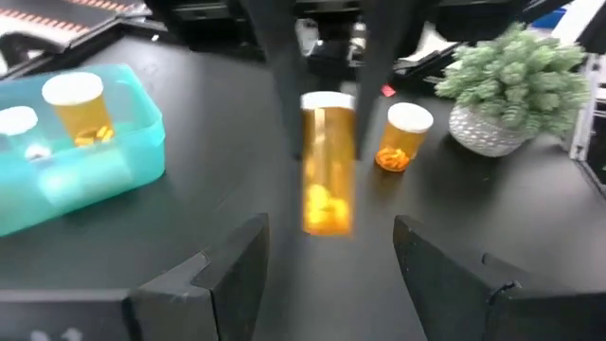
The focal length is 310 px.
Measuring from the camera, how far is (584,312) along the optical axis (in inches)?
1.64

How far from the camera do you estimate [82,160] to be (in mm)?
238

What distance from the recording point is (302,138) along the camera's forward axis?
0.13m

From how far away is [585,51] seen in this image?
41.6 cm

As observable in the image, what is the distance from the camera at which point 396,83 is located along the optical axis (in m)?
0.49

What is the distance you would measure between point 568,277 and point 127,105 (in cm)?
46.7

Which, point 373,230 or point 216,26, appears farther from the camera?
point 373,230

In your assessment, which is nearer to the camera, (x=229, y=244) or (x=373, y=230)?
(x=229, y=244)

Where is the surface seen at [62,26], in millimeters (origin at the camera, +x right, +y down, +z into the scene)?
(-1758, -1062, 2190)

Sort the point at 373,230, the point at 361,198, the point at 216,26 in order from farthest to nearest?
the point at 361,198
the point at 373,230
the point at 216,26

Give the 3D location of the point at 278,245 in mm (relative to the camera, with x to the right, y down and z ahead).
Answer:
(-23, 62, 264)

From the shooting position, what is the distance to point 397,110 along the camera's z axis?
0.32m

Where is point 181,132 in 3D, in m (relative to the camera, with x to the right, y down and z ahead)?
(-0.143, -0.047, 0.353)

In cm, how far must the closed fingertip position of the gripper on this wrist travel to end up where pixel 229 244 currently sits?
4.2

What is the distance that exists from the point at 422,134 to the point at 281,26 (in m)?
0.23

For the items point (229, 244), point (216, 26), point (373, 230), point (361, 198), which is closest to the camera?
point (229, 244)

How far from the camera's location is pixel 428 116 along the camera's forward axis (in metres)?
0.32

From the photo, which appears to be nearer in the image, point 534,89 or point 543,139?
point 534,89

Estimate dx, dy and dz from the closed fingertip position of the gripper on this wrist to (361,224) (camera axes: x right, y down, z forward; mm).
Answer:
(42, 30, 181)

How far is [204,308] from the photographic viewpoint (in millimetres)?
55

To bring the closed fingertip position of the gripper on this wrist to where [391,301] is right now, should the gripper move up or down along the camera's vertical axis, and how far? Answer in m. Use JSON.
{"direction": "down", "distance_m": 0.082}

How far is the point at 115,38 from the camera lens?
49.2 cm

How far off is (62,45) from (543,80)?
0.58 metres

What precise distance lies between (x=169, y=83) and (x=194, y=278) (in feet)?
1.37

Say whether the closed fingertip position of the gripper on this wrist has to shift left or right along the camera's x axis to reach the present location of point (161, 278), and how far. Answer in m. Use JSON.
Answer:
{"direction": "left", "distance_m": 0.040}

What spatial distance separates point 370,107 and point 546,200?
34.0cm

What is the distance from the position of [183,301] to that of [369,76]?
0.344ft
